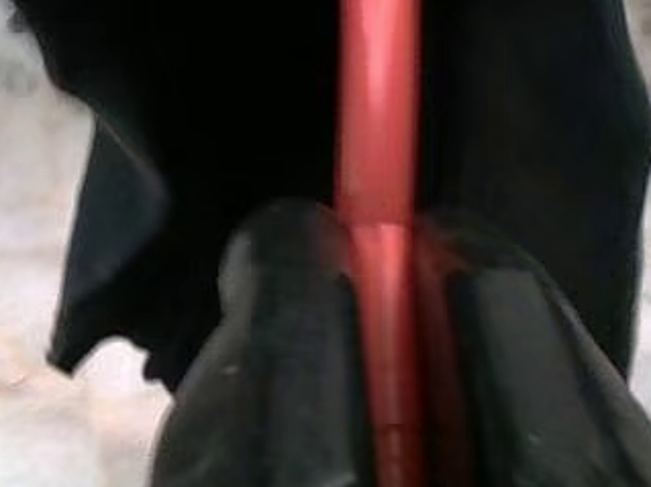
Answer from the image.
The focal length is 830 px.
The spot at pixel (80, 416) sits 92.1 centimeters from the camera.
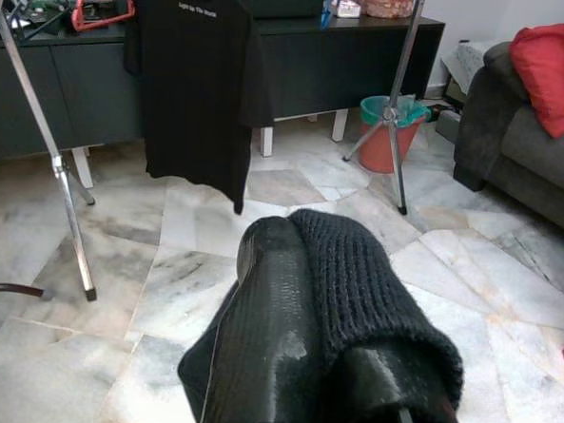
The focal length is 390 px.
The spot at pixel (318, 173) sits 150.9 centimeters from the camera.
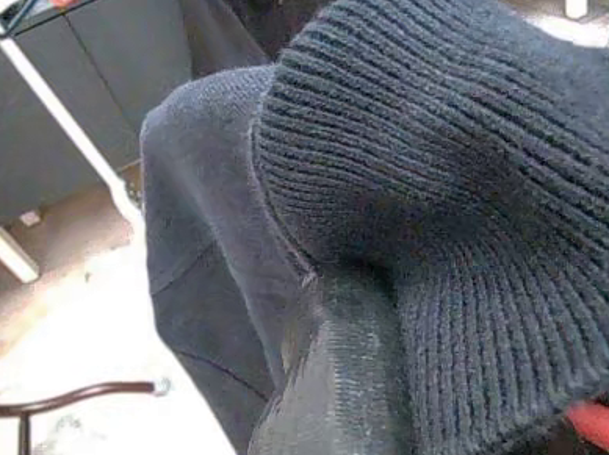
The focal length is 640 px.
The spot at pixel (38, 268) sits 128.9 centimeters from the camera.
